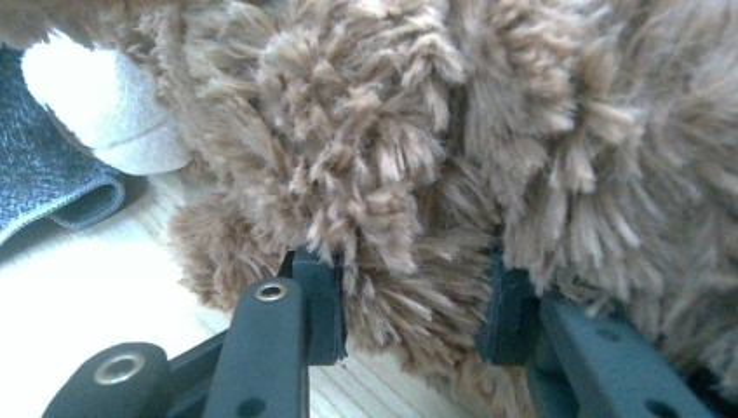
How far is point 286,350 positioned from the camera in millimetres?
58

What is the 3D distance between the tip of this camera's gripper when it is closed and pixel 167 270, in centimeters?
10.5

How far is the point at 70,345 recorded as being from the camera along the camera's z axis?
13.7cm

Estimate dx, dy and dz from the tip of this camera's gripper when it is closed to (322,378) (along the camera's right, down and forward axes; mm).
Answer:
(-24, 52, 17)

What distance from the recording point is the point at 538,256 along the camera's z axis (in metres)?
0.071

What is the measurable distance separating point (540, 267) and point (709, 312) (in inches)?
1.02

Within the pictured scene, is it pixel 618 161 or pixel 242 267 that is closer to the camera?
pixel 618 161

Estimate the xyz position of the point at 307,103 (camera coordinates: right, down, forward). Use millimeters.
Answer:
(-12, -20, 74)

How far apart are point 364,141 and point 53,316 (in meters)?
0.153

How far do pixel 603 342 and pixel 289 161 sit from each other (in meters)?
0.066

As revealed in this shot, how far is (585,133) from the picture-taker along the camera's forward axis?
0.201 ft

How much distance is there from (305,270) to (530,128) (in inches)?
1.98

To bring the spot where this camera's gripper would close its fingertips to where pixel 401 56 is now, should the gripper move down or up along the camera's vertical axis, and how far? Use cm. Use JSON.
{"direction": "up", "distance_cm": 3.3}

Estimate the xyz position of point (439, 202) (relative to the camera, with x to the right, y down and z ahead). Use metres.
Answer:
(0.015, -0.001, 0.078)

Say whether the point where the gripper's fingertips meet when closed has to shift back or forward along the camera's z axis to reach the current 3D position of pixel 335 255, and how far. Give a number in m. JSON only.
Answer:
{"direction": "back", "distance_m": 0.034}

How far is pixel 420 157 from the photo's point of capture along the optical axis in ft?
0.229

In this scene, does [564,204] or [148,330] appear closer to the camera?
[564,204]

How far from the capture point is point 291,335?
0.062 metres

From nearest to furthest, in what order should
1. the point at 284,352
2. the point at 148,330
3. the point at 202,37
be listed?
the point at 284,352 < the point at 202,37 < the point at 148,330

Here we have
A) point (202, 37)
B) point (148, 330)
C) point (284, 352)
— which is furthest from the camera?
point (148, 330)

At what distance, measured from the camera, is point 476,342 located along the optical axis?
0.085m

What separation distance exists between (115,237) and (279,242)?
127 millimetres

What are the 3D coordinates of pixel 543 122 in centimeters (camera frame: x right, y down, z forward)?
(2.9, -1.4, 6.2)

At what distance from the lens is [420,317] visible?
0.270 feet

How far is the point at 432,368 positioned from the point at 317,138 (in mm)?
57

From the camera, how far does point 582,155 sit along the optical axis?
6.2 cm

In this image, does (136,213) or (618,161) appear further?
(136,213)
